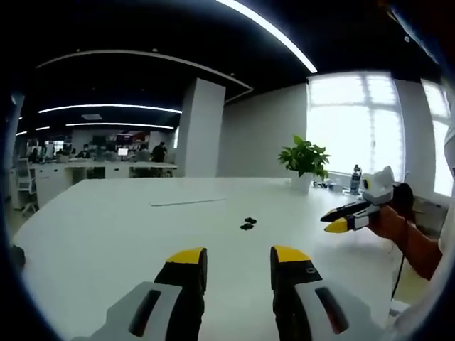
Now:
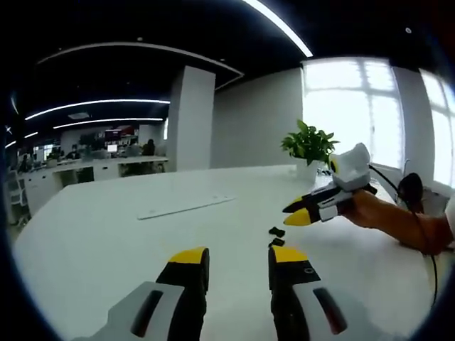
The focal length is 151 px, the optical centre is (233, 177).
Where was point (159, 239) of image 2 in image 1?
[166, 217]
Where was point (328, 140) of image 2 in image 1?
[320, 154]
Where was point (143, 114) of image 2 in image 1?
[154, 121]
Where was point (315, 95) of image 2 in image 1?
[319, 110]
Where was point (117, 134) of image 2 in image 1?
[128, 139]
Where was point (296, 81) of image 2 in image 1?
[301, 96]
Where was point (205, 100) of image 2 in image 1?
[214, 112]
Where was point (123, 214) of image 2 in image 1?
[139, 202]
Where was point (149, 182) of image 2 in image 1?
[160, 183]
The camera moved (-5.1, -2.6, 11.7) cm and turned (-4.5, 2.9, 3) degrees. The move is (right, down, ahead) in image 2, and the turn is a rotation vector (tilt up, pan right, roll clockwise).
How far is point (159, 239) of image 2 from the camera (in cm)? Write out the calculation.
In image 1: (166, 217)
Lens distortion: too large to triangulate
Depth ≈ 22.6 cm
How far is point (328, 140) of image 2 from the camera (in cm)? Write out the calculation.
In image 1: (320, 154)
Lens distortion: too large to triangulate
Depth ≈ 76.1 cm
